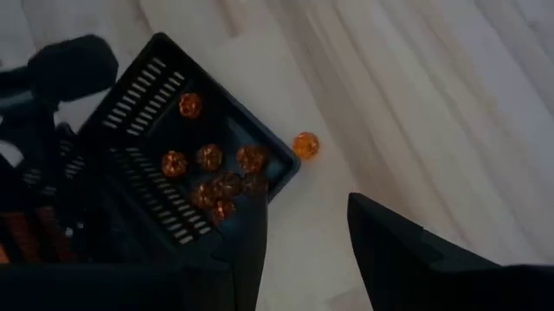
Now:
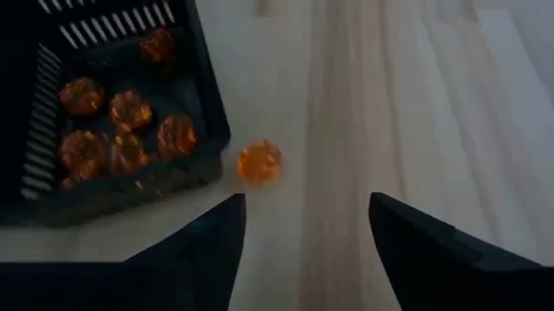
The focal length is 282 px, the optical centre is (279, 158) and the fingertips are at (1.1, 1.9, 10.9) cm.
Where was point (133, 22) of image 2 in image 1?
[162, 97]
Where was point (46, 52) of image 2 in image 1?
[131, 151]
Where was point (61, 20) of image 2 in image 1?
[125, 126]
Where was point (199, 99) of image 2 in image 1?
[245, 131]
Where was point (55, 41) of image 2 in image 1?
[128, 139]
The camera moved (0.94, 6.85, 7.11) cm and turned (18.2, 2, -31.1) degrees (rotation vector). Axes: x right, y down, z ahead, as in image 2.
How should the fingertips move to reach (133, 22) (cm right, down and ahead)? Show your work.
Same point in image 1: (162, 97)
Lens distortion: small
With the camera's turn undone = (162, 97) rotated by (-18.2, -2, 31.1) degrees = (180, 131)
Parallax in y = 131 − 22 = 109 px
Pixels from centre = 131 − 158 = -27 px
Depth = (focal length × move down − pixels from centre × move ahead) ÷ parallax = (282 × 6.85 − (-27) × 7.11) ÷ 109 = (1931.7 − (-191.97)) ÷ 109 = 2123.67 ÷ 109 = 19.5 cm
Right of the camera ≈ -10.3 cm
Down from the camera ≈ -9.5 cm
From the fingertips = (right, down, depth) − fingertips = (-10.3, -9.5, 19.5) − (1.1, 1.9, 10.9) = (-11.4, -11.4, 8.6) cm
Between the fingers? no
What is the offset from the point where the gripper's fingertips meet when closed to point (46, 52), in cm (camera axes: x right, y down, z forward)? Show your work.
Same point in image 1: (131, 151)
Lens distortion: small
With the camera's turn undone = (131, 151) rotated by (-18.2, -2, 31.1) degrees = (121, 158)
Parallax in y = 158 − 52 = 106 px
Pixels from centre = 158 − 158 = 0 px
Depth = (focal length × move down − pixels from centre × move ahead) ÷ parallax = (282 × 6.85 − 0 × 7.11) ÷ 106 = (1931.7 − 0) ÷ 106 = 1931.7 ÷ 106 = 18.2 cm
Right of the camera ≈ -15.3 cm
Down from the camera ≈ -7.0 cm
From the fingertips = (right, down, depth) − fingertips = (-15.3, -7.0, 18.2) − (1.1, 1.9, 10.9) = (-16.4, -8.9, 7.3) cm
Between the fingers? no
